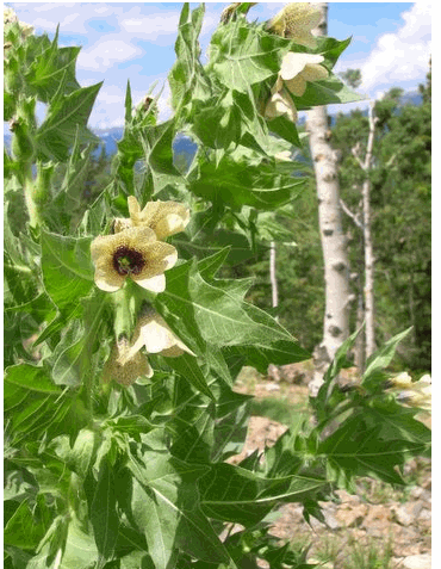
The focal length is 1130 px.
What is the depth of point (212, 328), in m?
0.43
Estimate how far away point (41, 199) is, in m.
0.54
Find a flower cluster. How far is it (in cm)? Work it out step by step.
Position in the image: (143, 270)
Opposite edges: (129, 384), (148, 203)
Apparent span = √((148 - 129)² + (384 - 203)²) = 182 px
Real span ≈ 6.9 cm
Depth = focal length · real span / apparent span = 1130 · 6.9 / 182 = 42.8 cm
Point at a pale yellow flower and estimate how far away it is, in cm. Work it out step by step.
Position in the image: (131, 259)
Opposite edges: (92, 260), (176, 259)
Apparent span = √((176 - 92)² + (260 - 259)²) = 84 px
Real span ≈ 3.2 cm
Depth = focal length · real span / apparent span = 1130 · 3.2 / 84 = 43.0 cm
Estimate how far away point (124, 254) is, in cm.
42.9
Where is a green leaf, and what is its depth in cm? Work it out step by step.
Position in the image: (222, 317)
Opposite edges: (166, 288), (305, 358)
Apparent span = √((305 - 166)² + (358 - 288)²) = 156 px
Real span ≈ 6.0 cm
Depth = focal length · real span / apparent span = 1130 · 6.0 / 156 = 43.5 cm
